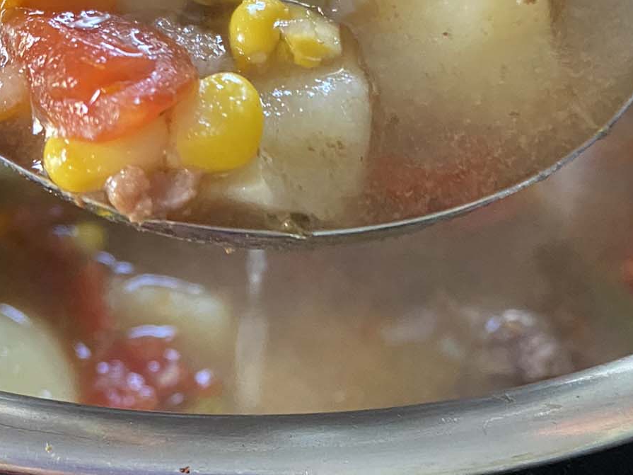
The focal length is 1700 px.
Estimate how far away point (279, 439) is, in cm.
13.5
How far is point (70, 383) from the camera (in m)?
0.22
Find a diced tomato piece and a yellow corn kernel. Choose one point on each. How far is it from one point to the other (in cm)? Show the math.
Diced tomato piece: pixel (97, 71), depth ~ 17.4 cm
Yellow corn kernel: pixel (102, 158), depth ~ 17.5 cm
Difference in the image plane ~ 0.9 cm
Depth difference = 17.5 - 17.4 = 0.1 cm
Straight-line distance = sqrt(difference in the image plane**2 + depth difference**2) = sqrt(0.9**2 + 0.1**2) = 0.9 cm
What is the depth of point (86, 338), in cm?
22.7
